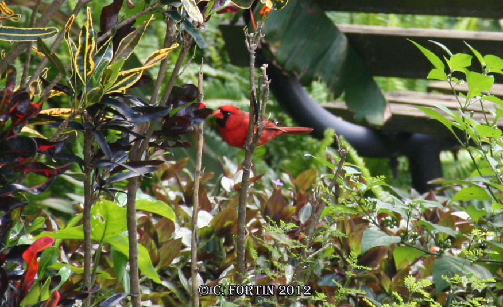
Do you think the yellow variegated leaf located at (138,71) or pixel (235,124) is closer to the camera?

the yellow variegated leaf located at (138,71)

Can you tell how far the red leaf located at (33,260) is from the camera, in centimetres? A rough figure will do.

about 139 centimetres

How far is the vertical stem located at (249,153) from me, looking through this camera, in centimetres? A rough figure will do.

about 154 centimetres

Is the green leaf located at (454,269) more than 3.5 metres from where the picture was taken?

no

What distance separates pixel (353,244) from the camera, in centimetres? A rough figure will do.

about 187 centimetres

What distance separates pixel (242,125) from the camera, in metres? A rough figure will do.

about 2.17 metres

